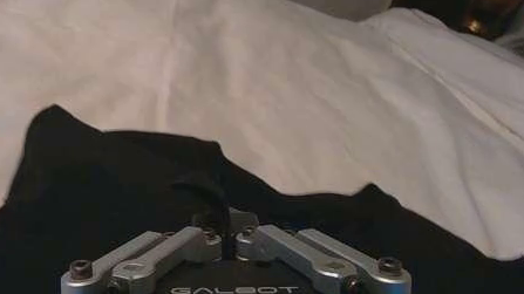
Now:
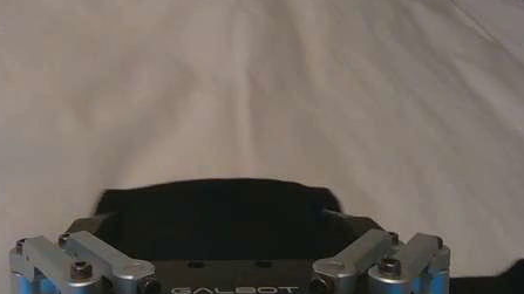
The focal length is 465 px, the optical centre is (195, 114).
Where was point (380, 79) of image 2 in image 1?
[290, 90]
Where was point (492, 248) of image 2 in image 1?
[359, 187]
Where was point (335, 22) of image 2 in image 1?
[258, 55]
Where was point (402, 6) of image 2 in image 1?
[330, 43]
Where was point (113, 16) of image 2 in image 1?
[71, 56]
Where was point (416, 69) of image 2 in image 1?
[327, 84]
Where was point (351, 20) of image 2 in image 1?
[274, 54]
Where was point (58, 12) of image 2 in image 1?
[31, 55]
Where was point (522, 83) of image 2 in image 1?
[426, 90]
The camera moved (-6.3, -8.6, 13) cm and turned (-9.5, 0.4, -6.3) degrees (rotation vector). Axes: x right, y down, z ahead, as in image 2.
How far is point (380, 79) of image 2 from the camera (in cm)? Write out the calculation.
Same point in image 1: (290, 90)
Lens distortion: small
Without the rotation = (290, 90) rotated by (9.5, -0.4, 6.3) degrees = (295, 22)
Disparity in x = 295 - 380 = -85 px
Pixels from centre = 295 - 195 = 100 px
Depth = (focal length · move right - pixels from centre · move ahead) / disparity = (465 · (-6.3) - 100 · 13) / (-85) = (-2929.5 - 1300) / (-85) = -4229.5 / (-85) = 49.8 cm
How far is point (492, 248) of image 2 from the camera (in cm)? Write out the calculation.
Same point in image 1: (359, 187)
Lens distortion: small
Without the rotation = (359, 187) rotated by (9.5, -0.4, 6.3) degrees = (348, 126)
Disparity in x = 348 - 492 = -144 px
Pixels from centre = 348 - 195 = 153 px
Depth = (focal length · move right - pixels from centre · move ahead) / disparity = (465 · (-6.3) - 153 · 13) / (-144) = (-2929.5 - 1989) / (-144) = -4918.5 / (-144) = 34.2 cm
